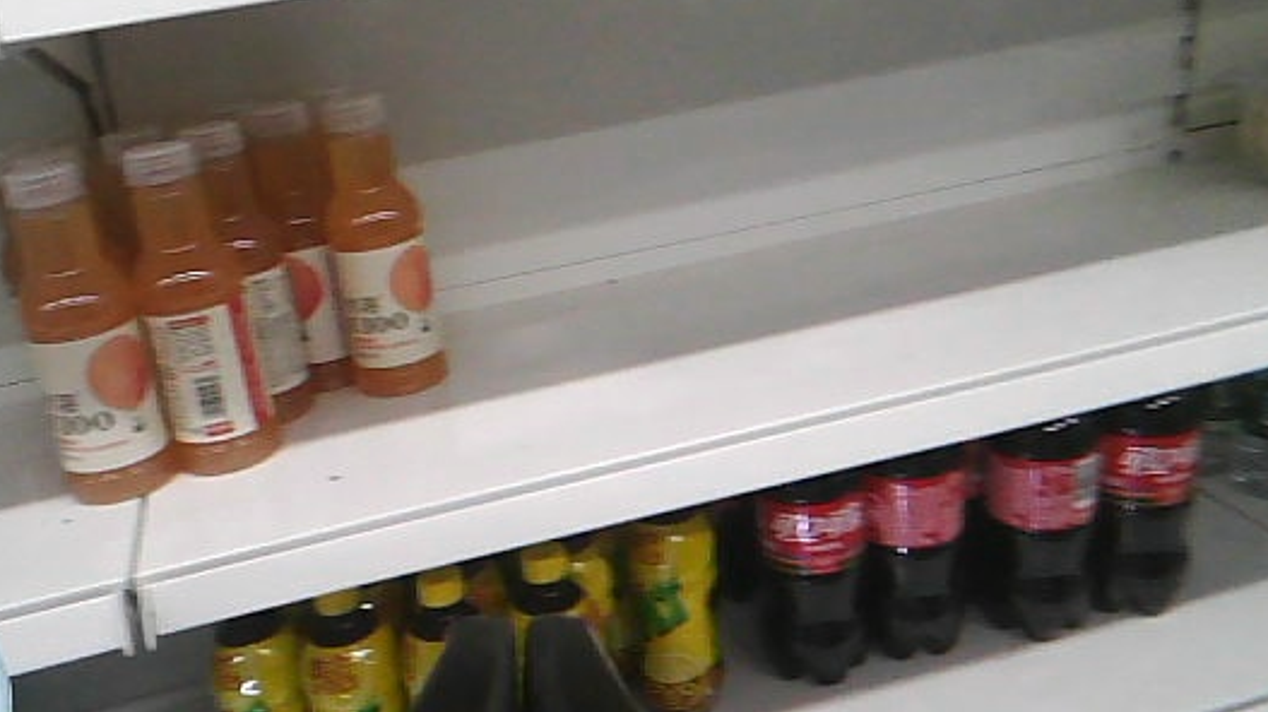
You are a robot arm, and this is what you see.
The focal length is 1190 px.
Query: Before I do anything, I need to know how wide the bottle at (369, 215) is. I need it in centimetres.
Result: 5.8 cm.
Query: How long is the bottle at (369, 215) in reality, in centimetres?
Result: 19.8 cm.
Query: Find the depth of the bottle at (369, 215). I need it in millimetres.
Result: 772 mm.
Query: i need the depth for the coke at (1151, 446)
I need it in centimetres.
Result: 88.4 cm.
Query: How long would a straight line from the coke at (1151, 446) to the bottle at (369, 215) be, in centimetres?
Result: 59.5 cm.
